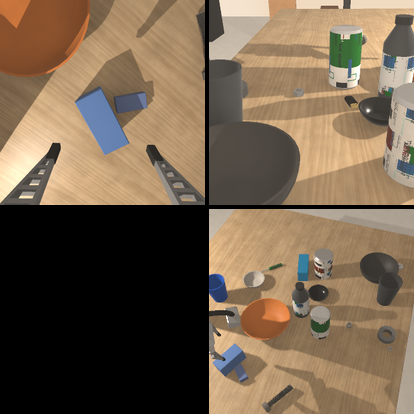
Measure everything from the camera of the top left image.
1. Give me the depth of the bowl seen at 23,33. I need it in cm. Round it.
19 centimetres
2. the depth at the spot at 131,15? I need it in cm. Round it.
20 centimetres
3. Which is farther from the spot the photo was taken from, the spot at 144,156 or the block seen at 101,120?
the spot at 144,156
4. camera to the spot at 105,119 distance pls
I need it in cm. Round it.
17 centimetres
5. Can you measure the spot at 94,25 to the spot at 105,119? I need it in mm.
153 millimetres
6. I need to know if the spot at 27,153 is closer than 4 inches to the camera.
no
